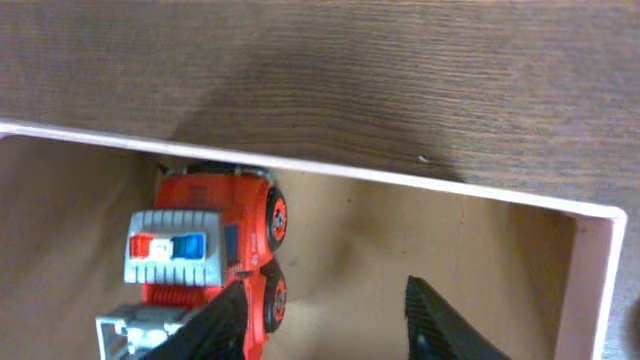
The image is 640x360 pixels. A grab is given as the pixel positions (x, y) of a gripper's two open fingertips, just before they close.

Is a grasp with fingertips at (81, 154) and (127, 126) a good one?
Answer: No

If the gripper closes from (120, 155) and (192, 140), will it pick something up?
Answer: No

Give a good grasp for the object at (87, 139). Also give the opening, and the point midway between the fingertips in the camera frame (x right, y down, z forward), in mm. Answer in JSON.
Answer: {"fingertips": [[121, 165], [125, 121]], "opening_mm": 28, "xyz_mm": [-120, -22, 200]}

